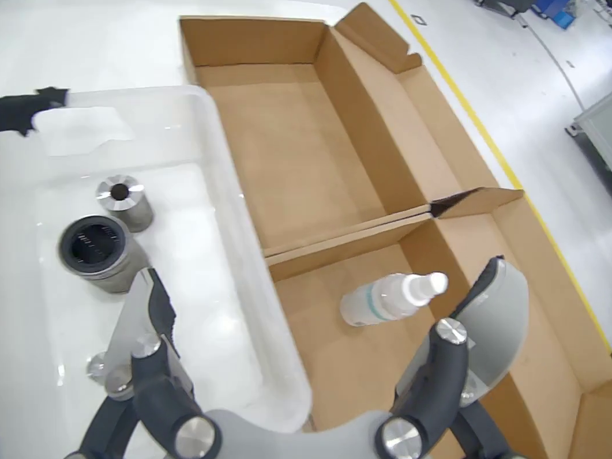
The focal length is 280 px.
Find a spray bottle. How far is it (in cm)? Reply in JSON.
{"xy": [383, 303], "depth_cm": 23.6}
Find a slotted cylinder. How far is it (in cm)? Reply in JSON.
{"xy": [125, 202], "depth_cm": 24.4}
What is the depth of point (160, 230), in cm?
29.4
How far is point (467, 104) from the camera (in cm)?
170.8
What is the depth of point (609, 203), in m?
1.89
